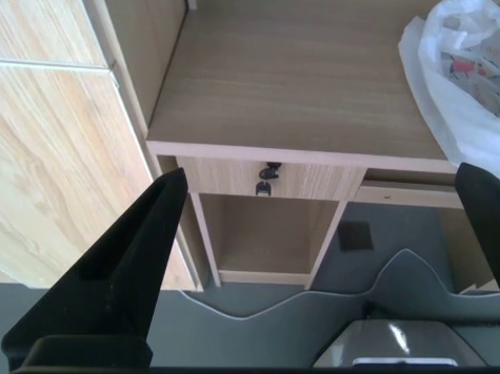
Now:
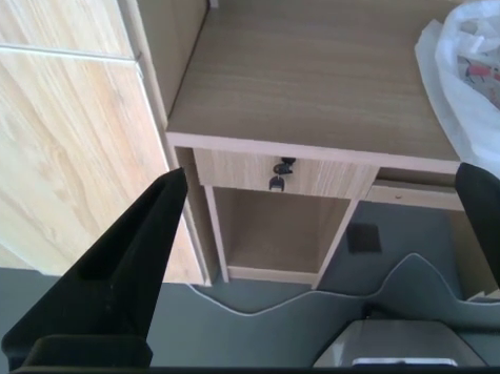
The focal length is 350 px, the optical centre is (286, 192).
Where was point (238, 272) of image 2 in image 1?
[230, 276]
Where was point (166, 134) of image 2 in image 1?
[147, 143]
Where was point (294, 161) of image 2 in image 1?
[279, 165]
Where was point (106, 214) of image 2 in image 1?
[90, 225]
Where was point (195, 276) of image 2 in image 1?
[186, 282]
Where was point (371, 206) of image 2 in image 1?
[360, 205]
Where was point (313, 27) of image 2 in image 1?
[294, 27]
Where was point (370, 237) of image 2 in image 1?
[361, 235]
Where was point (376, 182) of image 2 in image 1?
[364, 183]
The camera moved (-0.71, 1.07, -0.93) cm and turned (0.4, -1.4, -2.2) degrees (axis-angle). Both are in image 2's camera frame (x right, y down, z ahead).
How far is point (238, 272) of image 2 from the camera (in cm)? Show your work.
Same point in image 1: (230, 276)
Lens distortion: small
Corrected for the turn = (230, 276) rotated by (-0.4, 1.4, 2.2) degrees = (235, 276)
Shift in y = 276 - 272 = 4 px, too small to triangulate
Depth by eye ≈ 101.6 cm
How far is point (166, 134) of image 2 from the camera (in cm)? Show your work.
Same point in image 1: (147, 143)
Lens distortion: small
Corrected for the turn = (147, 143) rotated by (-0.4, 1.4, 2.2) degrees = (159, 141)
Shift in x = 159 - 166 = -7 px, too small to triangulate
Depth by eye ≈ 47.2 cm
